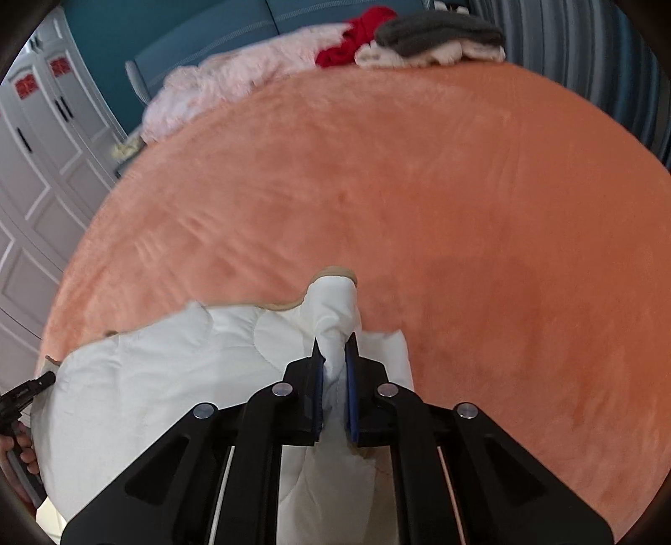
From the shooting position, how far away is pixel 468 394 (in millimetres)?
139

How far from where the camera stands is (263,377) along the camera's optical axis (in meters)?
0.170

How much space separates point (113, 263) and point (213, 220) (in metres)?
0.287

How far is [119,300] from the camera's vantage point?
302mm

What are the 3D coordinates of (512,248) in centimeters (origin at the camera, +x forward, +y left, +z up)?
(18.8, -15.6, 2.2)

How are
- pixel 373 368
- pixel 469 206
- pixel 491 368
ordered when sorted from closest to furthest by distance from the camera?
pixel 373 368, pixel 491 368, pixel 469 206

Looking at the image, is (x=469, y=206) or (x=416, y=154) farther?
(x=416, y=154)

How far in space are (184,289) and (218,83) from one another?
1106 mm

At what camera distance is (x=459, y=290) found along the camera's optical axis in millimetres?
183

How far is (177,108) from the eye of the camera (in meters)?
0.888

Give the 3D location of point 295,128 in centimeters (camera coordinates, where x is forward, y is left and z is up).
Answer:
(44.5, 7.8, 28.3)

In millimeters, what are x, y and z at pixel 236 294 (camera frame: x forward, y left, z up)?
(239, 96, -21)

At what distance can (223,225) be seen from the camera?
31.3 cm

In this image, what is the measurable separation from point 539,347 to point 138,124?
2271 millimetres

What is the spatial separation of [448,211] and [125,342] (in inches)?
15.75

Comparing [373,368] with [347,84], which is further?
[347,84]

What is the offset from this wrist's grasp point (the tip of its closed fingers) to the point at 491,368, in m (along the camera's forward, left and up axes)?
(0.014, -0.105, -0.028)

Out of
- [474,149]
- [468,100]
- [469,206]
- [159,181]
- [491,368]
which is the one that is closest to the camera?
[491,368]

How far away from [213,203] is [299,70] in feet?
2.963

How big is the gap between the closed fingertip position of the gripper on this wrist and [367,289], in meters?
0.083

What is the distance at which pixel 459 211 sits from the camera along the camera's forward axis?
226 millimetres

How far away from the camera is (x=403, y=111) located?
1.275ft

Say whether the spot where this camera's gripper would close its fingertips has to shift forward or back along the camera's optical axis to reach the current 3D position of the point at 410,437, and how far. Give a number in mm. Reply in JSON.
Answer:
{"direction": "back", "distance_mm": 74}

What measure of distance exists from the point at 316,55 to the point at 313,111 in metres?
0.665

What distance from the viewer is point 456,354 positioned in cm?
15.7

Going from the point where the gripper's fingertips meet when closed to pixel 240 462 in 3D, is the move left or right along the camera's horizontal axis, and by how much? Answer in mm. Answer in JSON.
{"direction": "left", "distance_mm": 23}
